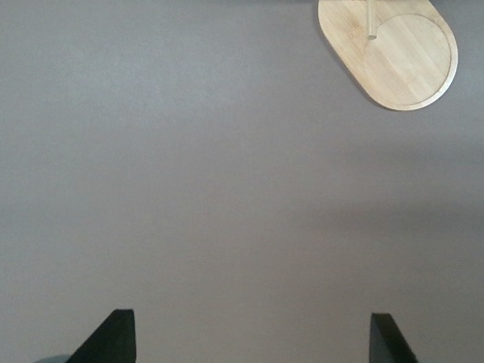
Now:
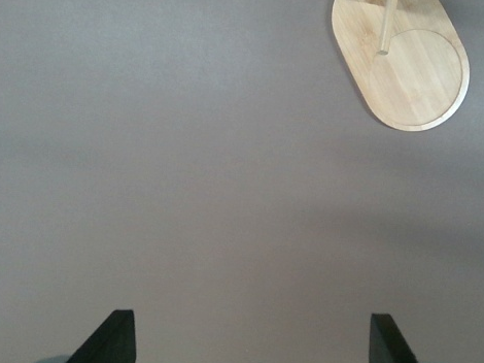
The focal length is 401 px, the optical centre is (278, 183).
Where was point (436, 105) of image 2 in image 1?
[431, 81]
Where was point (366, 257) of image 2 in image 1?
[392, 237]
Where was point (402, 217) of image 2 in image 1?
[419, 193]
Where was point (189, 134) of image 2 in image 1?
[206, 150]
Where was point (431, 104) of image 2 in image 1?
[427, 81]
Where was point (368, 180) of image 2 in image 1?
[380, 164]
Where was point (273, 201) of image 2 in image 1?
[295, 199]
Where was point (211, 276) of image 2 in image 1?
[248, 282]
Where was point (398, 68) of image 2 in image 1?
[388, 54]
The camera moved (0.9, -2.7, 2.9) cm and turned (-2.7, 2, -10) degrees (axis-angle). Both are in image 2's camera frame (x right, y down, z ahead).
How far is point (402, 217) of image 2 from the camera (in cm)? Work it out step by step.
Same point in image 1: (419, 193)
Lens distortion: small
Without the rotation = (419, 193) rotated by (2.7, -2, 10) degrees = (401, 197)
Disparity in y = 197 - 217 = -20 px
Pixels from centre = 197 - 183 = 14 px
Depth = (focal length * move down - pixels from centre * move ahead) / disparity = (401 * (-2.7) - 14 * 2.9) / (-20) = (-1082.7 - 40.6) / (-20) = -1123.3 / (-20) = 56.2 cm
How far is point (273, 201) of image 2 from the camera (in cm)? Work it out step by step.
Same point in image 1: (295, 199)
Lens distortion: small
Without the rotation = (295, 199) rotated by (2.7, -2, 10) degrees = (280, 182)
Disparity in y = 182 - 201 = -19 px
Pixels from centre = 182 - 183 = -1 px
Depth = (focal length * move down - pixels from centre * move ahead) / disparity = (401 * (-2.7) - (-1) * 2.9) / (-19) = (-1082.7 - (-2.9)) / (-19) = -1079.8 / (-19) = 56.8 cm
